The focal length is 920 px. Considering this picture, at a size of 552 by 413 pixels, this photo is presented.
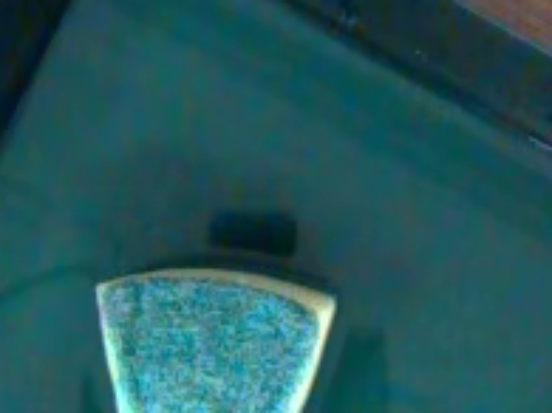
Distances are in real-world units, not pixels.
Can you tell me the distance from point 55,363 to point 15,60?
0.237 feet

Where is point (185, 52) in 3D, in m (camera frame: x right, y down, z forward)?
(-0.022, -0.037, 0.230)

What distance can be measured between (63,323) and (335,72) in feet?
0.298

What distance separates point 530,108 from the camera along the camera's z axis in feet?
0.728

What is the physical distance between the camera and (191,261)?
22.7 centimetres

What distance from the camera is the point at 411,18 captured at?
0.212 metres

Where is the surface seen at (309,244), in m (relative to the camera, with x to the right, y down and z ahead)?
(0.008, 0.010, 0.229)

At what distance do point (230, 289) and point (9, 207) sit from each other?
64 millimetres

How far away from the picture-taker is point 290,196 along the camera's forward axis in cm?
22.9

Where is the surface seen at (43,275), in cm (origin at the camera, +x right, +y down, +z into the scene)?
(-5.7, 1.7, 22.5)

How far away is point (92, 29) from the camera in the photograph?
22.9cm

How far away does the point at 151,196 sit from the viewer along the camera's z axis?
0.746ft

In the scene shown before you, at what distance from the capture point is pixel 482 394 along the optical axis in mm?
229

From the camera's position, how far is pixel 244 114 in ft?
0.754

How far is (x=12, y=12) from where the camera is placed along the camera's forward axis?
0.207 metres
